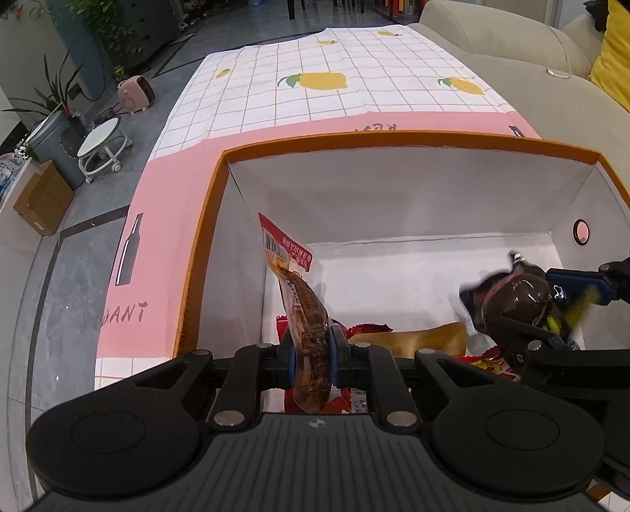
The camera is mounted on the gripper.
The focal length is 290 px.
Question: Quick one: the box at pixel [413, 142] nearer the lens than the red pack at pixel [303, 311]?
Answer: Nope.

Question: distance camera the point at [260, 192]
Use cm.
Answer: 19.5 cm.

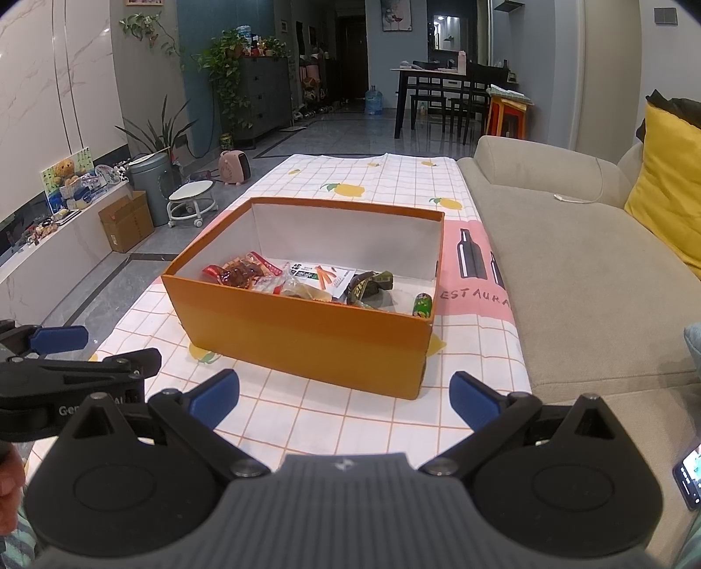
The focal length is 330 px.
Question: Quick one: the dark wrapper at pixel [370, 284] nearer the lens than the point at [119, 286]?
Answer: Yep.

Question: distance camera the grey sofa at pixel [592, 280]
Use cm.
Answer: 46.9 cm.

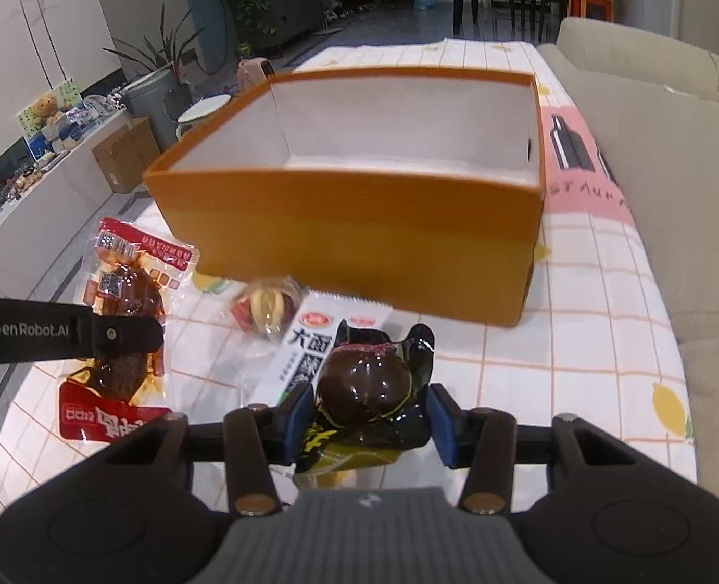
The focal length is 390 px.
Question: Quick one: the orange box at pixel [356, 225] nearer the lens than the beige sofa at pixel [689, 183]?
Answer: Yep.

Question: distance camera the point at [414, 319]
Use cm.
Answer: 27.7 cm.

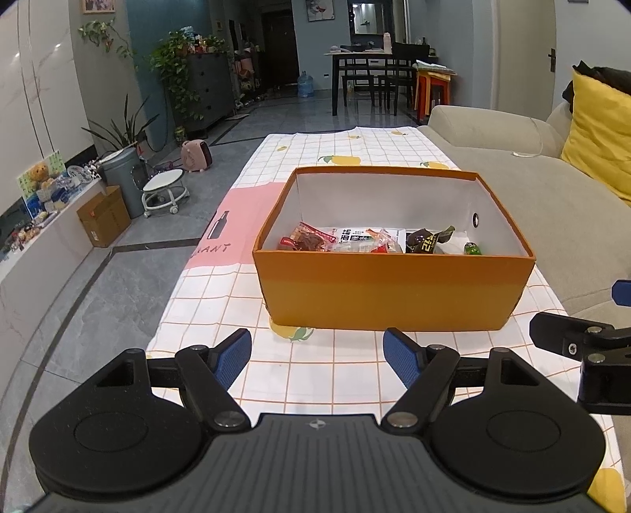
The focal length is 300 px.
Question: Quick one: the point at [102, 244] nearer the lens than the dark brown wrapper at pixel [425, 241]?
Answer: Nope.

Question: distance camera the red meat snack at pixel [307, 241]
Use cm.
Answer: 39.9 cm.

